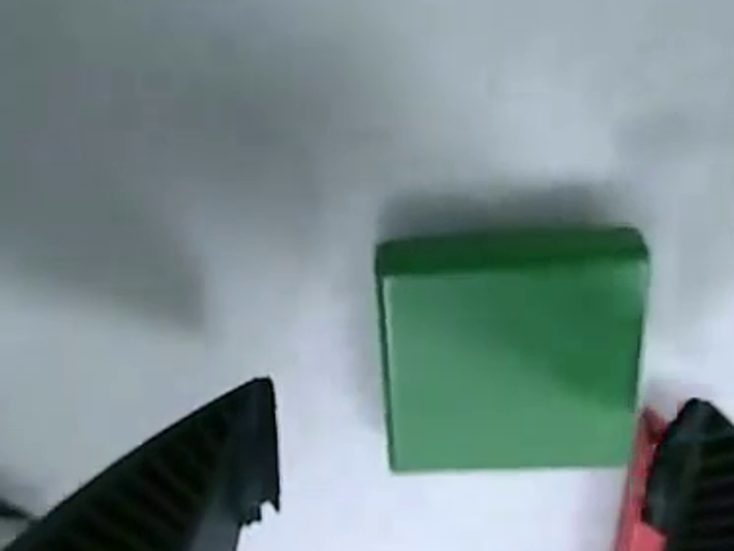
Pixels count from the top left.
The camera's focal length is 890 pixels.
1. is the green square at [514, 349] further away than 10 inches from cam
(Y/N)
N
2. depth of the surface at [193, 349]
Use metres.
The surface at [193, 349] sits about 0.139 metres away.
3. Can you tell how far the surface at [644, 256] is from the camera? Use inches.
About 5.2 inches.
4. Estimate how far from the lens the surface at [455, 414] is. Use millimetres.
Its depth is about 140 millimetres.
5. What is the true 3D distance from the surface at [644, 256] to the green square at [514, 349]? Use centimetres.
Just about 2.2 centimetres.
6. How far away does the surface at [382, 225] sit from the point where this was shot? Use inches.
Estimated at 5.2 inches.
